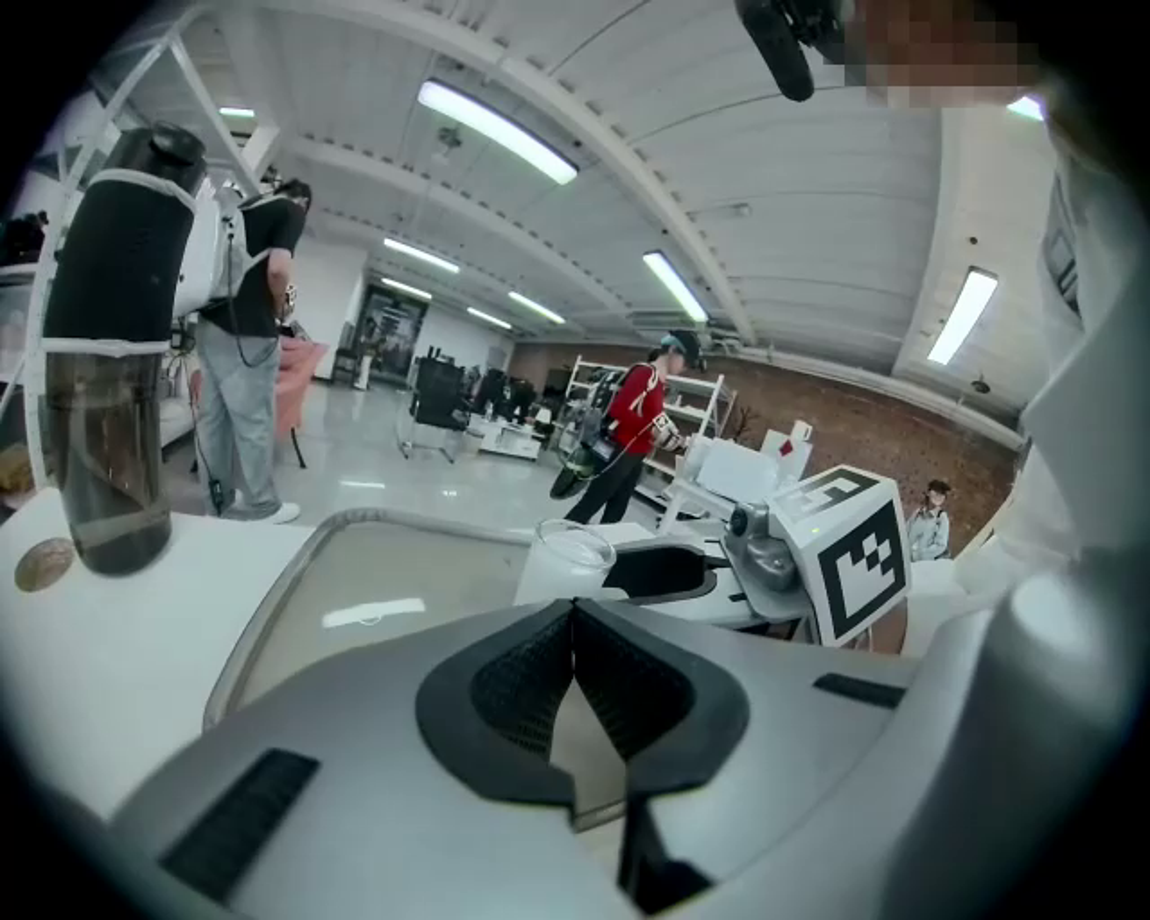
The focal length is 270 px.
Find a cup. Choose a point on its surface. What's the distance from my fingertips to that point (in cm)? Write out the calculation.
Where the fingertips would meet: at (591, 586), depth ≈ 11.0 cm
Cup: at (568, 561), depth ≈ 16.3 cm
Ahead = object depth - fingertip depth = 16.3 - 11.0 = 5.3 cm
Right of the fingertips ≈ -1.1 cm
Down from the fingertips ≈ 0.9 cm
Straight-line distance = √(ahead² + right² + down²) = √(5.3² + (-1.1)² + 0.9²) = 5.5 cm
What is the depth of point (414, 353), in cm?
492.8
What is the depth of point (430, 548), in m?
0.232
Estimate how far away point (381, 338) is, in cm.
466.2
